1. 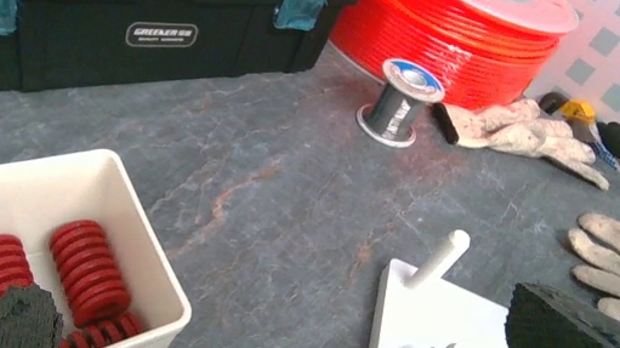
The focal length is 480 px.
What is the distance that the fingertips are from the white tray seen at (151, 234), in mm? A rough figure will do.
Roughly 147 millimeters
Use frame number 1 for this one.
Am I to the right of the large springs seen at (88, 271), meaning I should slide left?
Yes
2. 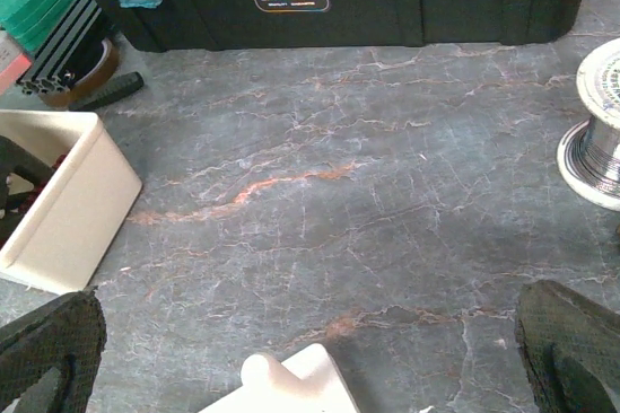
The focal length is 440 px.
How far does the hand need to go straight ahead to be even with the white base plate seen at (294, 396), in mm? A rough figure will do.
Roughly 46 millimeters
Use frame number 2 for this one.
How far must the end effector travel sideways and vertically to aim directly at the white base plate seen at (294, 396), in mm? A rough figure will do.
Left 1 millimeter, then down 95 millimeters
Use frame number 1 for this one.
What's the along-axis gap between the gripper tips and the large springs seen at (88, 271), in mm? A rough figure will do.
Roughly 127 millimeters
